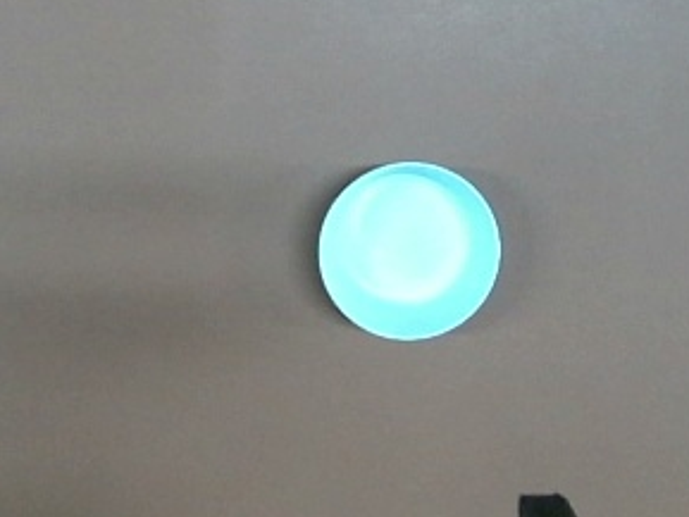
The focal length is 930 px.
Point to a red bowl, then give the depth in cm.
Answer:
This photo doesn't show any red bowl.
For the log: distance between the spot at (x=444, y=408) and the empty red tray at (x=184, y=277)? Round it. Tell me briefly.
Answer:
I can't spot any empty red tray.
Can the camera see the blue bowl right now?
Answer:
Yes.
